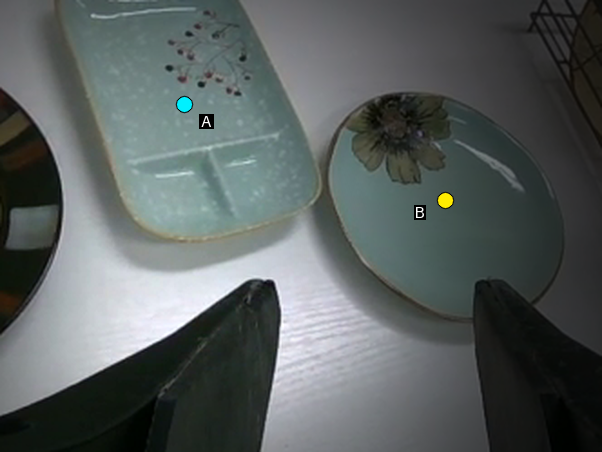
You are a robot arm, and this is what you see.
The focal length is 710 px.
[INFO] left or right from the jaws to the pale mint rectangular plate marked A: left
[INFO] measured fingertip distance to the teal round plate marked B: 39.9 cm
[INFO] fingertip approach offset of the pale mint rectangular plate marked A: 28.4 cm
